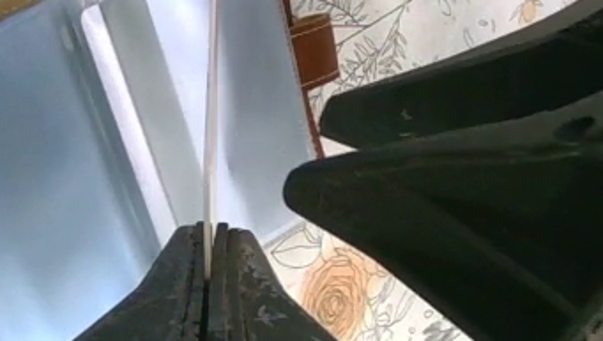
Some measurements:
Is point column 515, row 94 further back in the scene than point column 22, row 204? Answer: Yes
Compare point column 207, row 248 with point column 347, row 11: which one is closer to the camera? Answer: Point column 207, row 248
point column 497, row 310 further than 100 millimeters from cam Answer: Yes
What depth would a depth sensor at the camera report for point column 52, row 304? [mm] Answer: 184 millimeters
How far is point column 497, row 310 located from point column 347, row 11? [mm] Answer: 125 millimeters
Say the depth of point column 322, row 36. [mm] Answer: 251 millimeters
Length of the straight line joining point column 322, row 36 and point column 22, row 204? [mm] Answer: 118 millimeters
